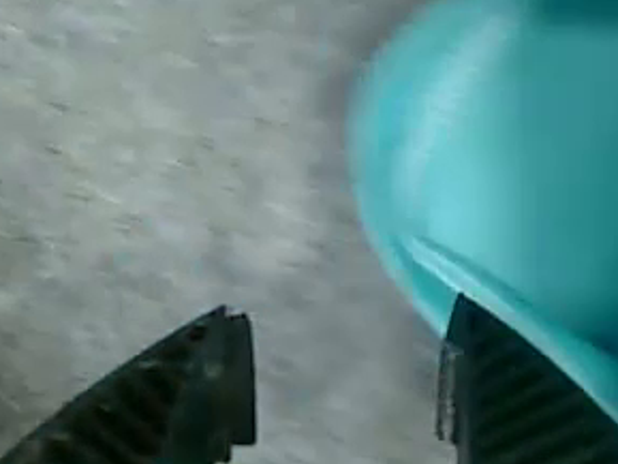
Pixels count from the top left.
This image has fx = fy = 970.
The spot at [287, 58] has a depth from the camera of 6 inches.
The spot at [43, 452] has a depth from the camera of 4 inches.
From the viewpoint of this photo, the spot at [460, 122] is 6 inches away.
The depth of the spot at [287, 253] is 7 inches.
